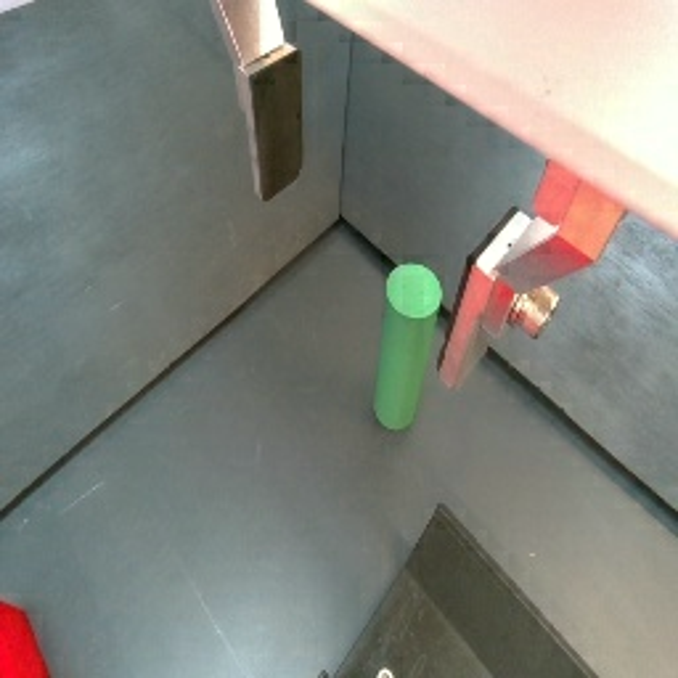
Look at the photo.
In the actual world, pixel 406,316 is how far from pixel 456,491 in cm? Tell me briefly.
The estimated distance from pixel 456,491 to pixel 406,316 is 11.5 cm.
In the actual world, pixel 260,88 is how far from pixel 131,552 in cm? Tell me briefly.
The estimated distance from pixel 131,552 to pixel 260,88 is 24.5 cm.
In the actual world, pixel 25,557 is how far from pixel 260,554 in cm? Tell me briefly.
The estimated distance from pixel 260,554 to pixel 25,557 is 15.5 cm.
